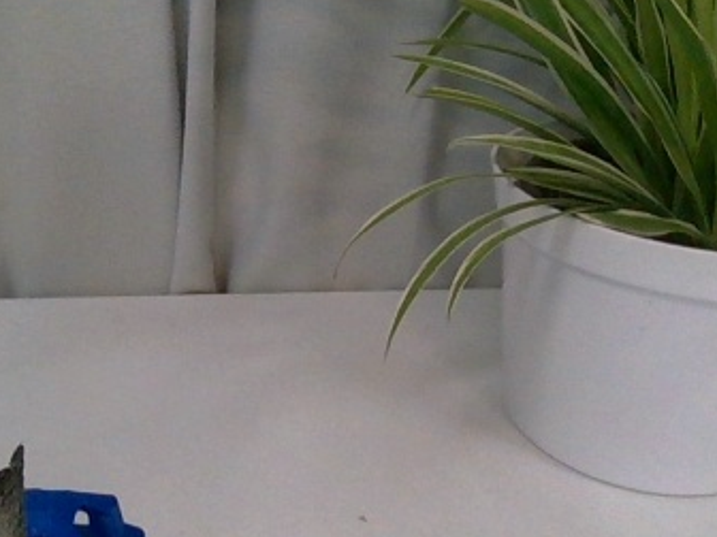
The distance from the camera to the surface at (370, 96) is 52.8 cm.
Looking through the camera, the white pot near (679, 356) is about 36.1 cm away.
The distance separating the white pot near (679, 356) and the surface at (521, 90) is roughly 14.6 cm.
